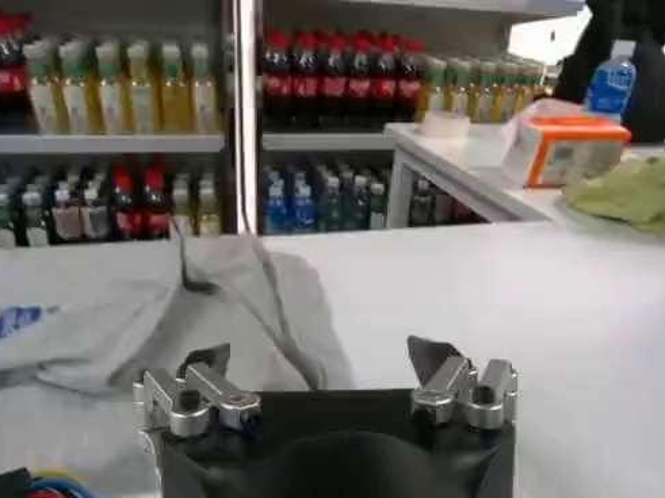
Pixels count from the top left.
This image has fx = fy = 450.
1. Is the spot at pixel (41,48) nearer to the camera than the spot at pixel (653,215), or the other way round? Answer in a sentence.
The spot at pixel (653,215) sits closer.
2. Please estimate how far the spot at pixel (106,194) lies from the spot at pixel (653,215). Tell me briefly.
Roughly 45.0 inches in a straight line.
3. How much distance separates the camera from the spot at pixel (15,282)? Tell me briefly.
About 13.5 inches from the camera.
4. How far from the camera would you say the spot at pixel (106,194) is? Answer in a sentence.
Its depth is about 44.9 inches.
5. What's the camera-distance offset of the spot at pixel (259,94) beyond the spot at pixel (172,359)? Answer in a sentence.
It's 29.6 inches farther away.
